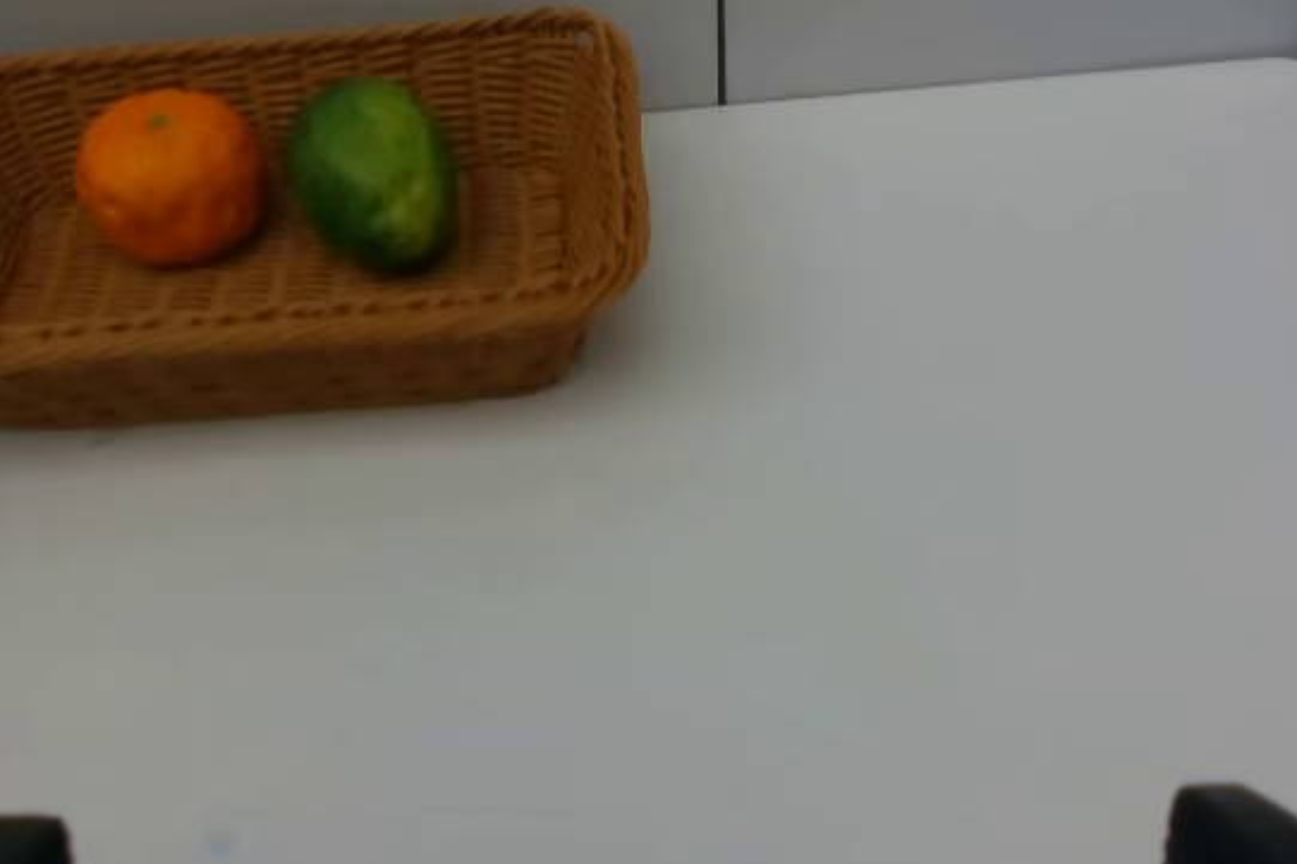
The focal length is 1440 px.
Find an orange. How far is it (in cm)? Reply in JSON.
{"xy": [168, 173], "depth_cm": 56.9}
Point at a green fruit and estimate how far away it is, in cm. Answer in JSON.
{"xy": [374, 173], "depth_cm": 55.5}
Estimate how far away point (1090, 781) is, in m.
0.406
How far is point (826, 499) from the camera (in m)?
0.490
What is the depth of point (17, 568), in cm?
49.8
